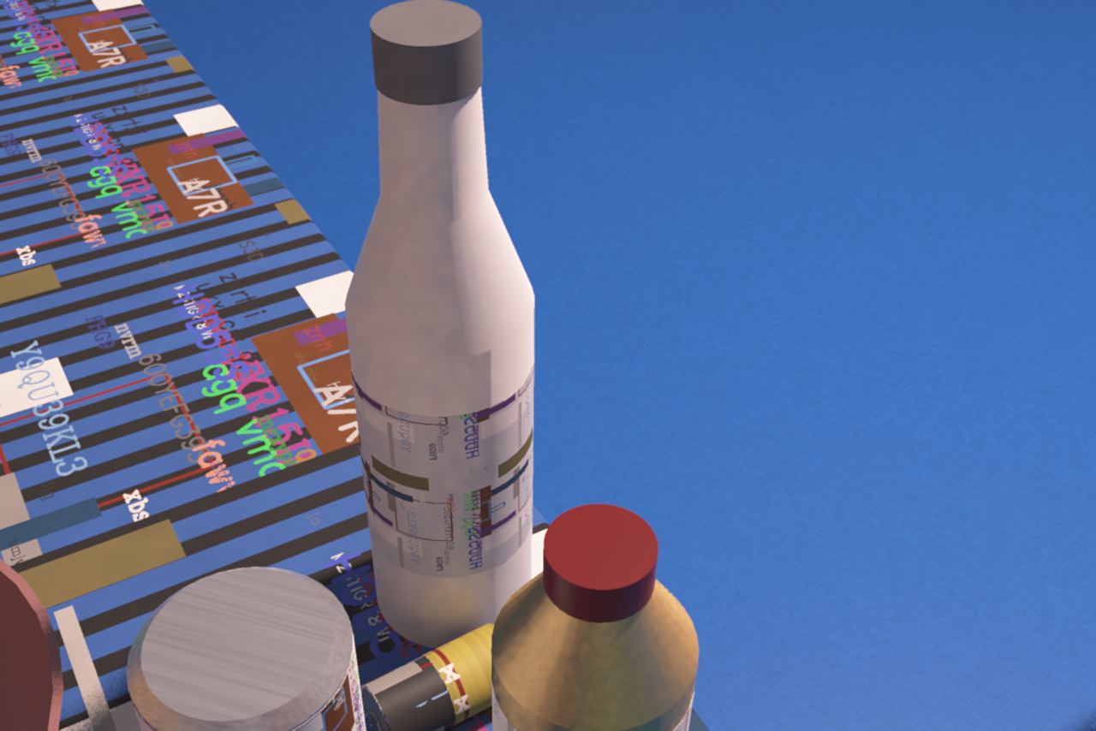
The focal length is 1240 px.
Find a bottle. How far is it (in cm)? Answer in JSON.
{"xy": [594, 634], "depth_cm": 32.2}
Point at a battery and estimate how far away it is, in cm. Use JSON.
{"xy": [434, 686], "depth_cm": 41.6}
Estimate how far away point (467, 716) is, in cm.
42.5
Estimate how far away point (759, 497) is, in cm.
156.6
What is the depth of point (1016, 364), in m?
1.782
